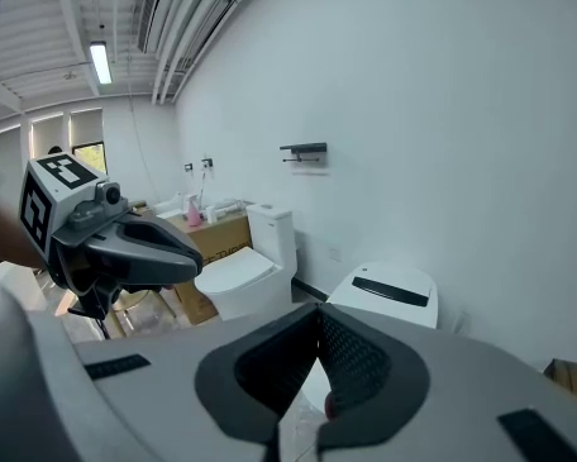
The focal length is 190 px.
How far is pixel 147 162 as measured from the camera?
11.765ft

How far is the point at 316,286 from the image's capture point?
4.529 ft

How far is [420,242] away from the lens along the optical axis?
0.70 m

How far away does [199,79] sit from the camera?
83.89 inches

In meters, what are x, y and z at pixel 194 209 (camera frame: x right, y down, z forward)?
(-0.649, -0.138, 1.279)

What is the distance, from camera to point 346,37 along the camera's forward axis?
629 millimetres

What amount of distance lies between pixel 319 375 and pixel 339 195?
804 millimetres

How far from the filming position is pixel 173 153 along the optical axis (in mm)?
3833

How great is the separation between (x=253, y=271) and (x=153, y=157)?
410.8 cm

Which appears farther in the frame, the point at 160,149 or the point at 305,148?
the point at 160,149

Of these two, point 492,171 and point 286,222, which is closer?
point 492,171

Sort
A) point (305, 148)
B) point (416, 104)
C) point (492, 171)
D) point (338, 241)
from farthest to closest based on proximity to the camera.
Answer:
point (338, 241), point (305, 148), point (416, 104), point (492, 171)

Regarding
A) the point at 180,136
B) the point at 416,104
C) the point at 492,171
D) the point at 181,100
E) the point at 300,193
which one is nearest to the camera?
the point at 492,171

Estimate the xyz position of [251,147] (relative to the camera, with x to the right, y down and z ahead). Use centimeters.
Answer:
(-32.5, -68.5, 151.2)

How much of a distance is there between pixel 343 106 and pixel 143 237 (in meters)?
0.95

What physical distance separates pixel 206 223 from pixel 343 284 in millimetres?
979

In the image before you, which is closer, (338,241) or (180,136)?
(338,241)

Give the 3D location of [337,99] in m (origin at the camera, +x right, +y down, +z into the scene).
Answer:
(0.223, -0.651, 0.796)

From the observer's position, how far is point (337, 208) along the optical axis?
101.6 cm

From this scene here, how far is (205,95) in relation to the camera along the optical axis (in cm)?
204.2

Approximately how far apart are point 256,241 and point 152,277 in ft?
3.87

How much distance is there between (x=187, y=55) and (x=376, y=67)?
277.2 centimetres

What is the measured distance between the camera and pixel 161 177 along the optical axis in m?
3.82
